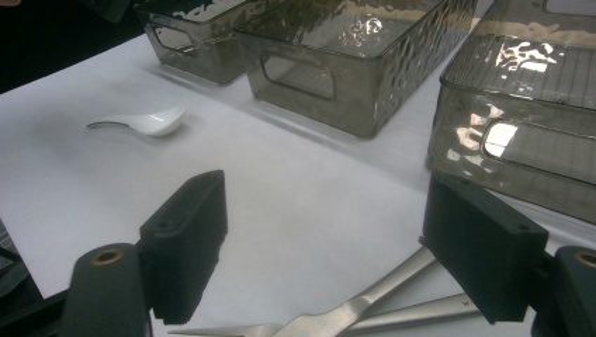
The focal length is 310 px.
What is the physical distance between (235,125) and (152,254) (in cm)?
25.5

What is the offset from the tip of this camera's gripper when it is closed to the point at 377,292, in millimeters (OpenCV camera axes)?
(36, 64, 60)

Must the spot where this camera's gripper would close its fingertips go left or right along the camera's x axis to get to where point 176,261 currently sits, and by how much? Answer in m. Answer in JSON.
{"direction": "left", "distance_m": 0.035}

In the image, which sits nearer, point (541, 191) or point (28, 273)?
point (541, 191)

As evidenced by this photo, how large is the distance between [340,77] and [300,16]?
15.9 centimetres

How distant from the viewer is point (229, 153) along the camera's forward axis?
11.06 inches

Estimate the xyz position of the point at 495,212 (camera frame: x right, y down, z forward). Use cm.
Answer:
(4.7, 1.1, 7.2)

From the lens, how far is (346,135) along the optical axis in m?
0.28

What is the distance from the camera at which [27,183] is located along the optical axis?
0.29 meters

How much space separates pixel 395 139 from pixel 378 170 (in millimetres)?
40

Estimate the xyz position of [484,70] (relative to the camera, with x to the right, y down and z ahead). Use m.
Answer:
(0.196, -0.103, 0.318)

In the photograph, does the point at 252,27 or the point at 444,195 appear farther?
the point at 252,27

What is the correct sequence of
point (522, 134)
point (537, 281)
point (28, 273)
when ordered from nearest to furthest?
point (537, 281) < point (28, 273) < point (522, 134)

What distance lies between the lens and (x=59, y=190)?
0.28 metres

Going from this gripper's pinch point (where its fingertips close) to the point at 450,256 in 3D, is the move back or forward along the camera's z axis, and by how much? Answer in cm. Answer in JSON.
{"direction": "back", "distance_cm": 2.6}

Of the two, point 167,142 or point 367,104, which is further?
point 167,142

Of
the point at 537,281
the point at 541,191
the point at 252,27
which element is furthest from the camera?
the point at 252,27

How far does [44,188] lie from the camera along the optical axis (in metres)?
0.28

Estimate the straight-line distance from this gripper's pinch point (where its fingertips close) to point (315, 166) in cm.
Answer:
14.4

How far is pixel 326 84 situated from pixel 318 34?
0.17 meters

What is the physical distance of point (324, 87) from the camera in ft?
0.85

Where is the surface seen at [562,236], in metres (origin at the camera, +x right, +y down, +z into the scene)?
(0.162, 0.042, 0.186)

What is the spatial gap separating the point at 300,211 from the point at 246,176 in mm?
60

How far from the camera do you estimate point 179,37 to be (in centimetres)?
36.2

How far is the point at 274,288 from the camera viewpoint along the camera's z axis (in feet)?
0.61

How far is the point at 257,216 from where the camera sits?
22.7cm

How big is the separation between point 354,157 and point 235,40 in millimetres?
205
